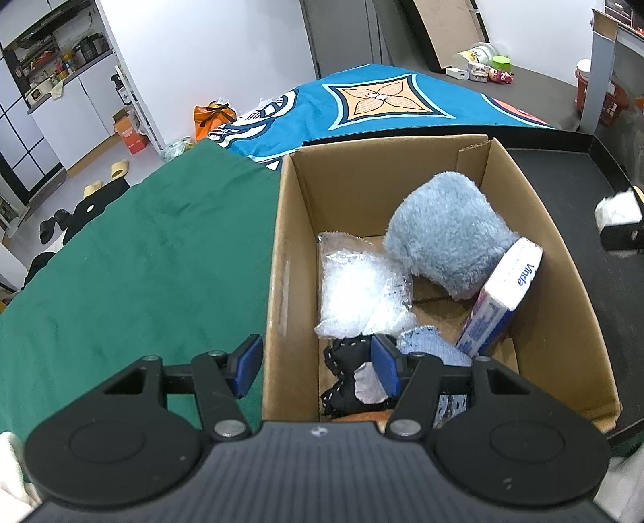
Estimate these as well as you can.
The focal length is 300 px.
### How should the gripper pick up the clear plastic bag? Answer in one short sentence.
Grip it gently so the thin plastic doesn't tear.

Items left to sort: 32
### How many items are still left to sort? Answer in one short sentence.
There are 32 items left to sort.

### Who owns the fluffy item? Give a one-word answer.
Unknown

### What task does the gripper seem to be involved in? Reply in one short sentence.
It seems to be packing or unpacking items in a cardboard box.

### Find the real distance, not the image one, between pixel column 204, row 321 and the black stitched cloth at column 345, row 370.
Approx. 152 mm

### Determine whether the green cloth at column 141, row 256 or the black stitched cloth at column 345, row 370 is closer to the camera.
The black stitched cloth

